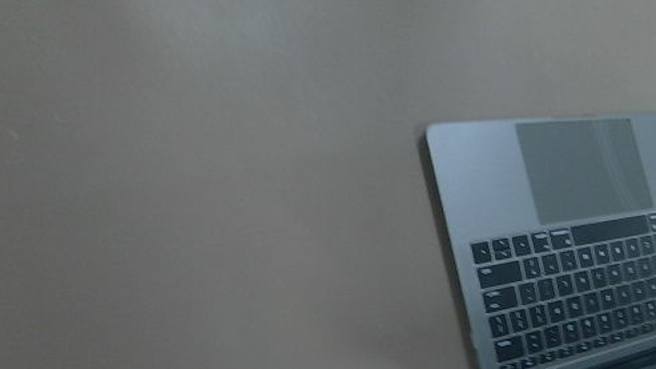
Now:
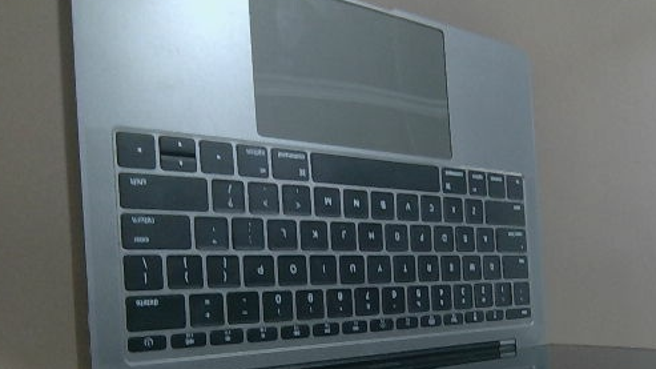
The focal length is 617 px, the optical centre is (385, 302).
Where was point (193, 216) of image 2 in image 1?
[516, 285]
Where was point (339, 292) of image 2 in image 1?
[603, 315]
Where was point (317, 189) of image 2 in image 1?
[578, 250]
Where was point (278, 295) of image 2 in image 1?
[570, 324]
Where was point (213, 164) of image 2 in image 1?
[521, 250]
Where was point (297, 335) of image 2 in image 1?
[584, 348]
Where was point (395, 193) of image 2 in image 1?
[623, 240]
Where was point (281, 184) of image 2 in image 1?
[558, 252]
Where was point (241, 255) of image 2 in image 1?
[545, 303]
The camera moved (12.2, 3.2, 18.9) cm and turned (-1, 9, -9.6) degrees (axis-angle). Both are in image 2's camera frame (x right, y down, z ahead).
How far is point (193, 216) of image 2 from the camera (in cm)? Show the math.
Same point in image 1: (516, 285)
Lens distortion: small
Without the rotation = (516, 285) rotated by (1, -9, 9.6) degrees = (420, 288)
Shift in x = 420 - 193 = 227 px
Pixels from centre = 420 - 385 = 35 px
Depth = (focal length * move right - pixels from centre * move ahead) / shift = (617 * 12.2 - 35 * 18.9) / 227 = (7527.4 - 661.5) / 227 = 6865.9 / 227 = 30.2 cm
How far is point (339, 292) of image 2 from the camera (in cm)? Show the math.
Same point in image 1: (603, 315)
Lens distortion: small
Without the rotation = (603, 315) rotated by (1, -9, 9.6) degrees = (495, 331)
Shift in x = 495 - 339 = 156 px
Pixels from centre = 495 - 385 = 110 px
Depth = (focal length * move right - pixels from centre * move ahead) / shift = (617 * 12.2 - 110 * 18.9) / 156 = (7527.4 - 2079) / 156 = 5448.4 / 156 = 34.9 cm
